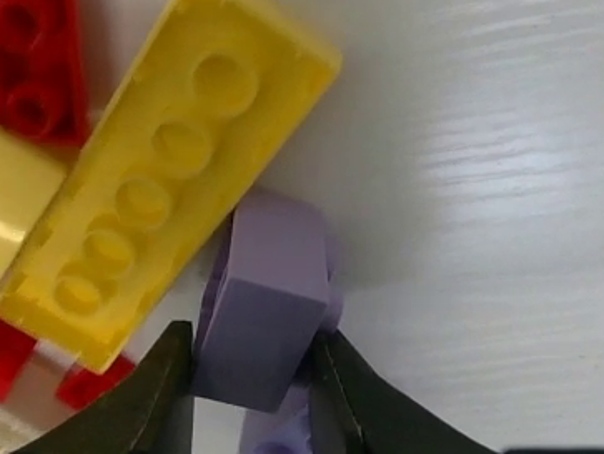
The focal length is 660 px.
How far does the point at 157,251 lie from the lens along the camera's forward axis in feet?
0.45

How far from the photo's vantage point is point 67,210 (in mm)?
132

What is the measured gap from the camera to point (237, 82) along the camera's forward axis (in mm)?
120

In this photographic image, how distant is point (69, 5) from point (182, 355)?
0.07 m

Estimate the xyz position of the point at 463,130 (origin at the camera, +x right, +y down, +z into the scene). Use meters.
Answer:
(0.032, -0.019, 0.133)

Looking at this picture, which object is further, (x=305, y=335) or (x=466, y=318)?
(x=466, y=318)

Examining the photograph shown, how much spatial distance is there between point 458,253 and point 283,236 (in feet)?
0.14

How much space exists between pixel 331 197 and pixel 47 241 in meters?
0.06

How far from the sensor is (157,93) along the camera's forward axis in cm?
12.1

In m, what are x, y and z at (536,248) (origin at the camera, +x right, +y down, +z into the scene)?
(0.051, 0.005, 0.146)

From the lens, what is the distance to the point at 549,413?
6.69 inches

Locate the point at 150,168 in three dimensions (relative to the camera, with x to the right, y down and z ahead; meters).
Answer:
(-0.030, -0.011, 0.128)

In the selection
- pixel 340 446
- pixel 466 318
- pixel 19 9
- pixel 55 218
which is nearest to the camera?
pixel 340 446

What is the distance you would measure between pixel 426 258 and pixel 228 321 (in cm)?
5.2

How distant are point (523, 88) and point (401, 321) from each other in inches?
2.39

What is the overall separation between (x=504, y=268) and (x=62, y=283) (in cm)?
9.8

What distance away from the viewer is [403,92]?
13.0 centimetres

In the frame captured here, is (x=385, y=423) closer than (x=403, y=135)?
Yes

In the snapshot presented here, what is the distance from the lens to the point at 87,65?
13.1 cm

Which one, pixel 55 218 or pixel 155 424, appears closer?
pixel 155 424

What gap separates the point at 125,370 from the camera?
0.17 meters

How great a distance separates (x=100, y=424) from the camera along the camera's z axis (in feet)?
0.28

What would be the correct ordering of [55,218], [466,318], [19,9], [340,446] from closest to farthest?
[340,446] → [19,9] → [55,218] → [466,318]
